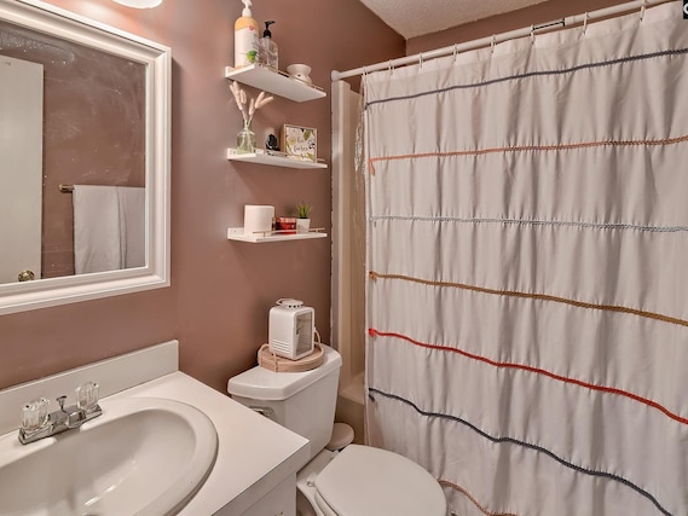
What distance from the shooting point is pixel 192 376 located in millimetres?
1297

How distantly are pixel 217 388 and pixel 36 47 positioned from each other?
3.72 ft

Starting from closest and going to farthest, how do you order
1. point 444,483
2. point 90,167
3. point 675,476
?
point 90,167 < point 675,476 < point 444,483

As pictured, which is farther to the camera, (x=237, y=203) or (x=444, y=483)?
(x=444, y=483)

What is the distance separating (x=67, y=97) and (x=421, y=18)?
1876 millimetres

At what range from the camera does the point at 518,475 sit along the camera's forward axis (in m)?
1.49

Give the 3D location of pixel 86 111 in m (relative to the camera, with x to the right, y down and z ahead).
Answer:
(-0.69, -0.39, 0.99)

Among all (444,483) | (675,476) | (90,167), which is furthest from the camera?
(444,483)

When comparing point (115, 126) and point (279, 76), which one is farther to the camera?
point (279, 76)

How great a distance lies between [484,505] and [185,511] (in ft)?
4.31

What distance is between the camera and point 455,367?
5.23 ft

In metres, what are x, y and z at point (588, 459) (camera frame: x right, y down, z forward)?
(0.86, 0.71, 1.35)

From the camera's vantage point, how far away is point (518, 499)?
150 cm

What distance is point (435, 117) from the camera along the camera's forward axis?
5.15ft

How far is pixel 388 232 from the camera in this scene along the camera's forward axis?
67.6 inches

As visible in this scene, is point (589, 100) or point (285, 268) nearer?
point (589, 100)

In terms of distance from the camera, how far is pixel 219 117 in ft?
4.27

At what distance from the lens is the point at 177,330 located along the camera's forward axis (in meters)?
1.23

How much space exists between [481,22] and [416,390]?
201cm

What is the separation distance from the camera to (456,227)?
1551 mm

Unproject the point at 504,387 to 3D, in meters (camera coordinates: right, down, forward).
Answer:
(0.62, 0.50, 1.49)

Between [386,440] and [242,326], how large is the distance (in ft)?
2.94

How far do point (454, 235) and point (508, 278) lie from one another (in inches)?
10.5
